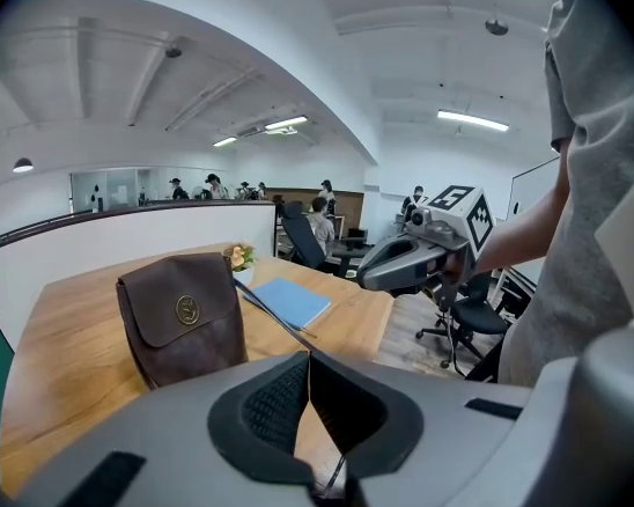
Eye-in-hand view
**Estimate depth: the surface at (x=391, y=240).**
About 24.6 cm.

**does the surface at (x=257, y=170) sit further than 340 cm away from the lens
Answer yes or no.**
Yes.

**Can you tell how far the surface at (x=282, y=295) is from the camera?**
About 49.5 cm.

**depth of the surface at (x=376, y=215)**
About 410.7 cm.

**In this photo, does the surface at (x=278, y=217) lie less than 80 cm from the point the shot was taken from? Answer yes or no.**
No.

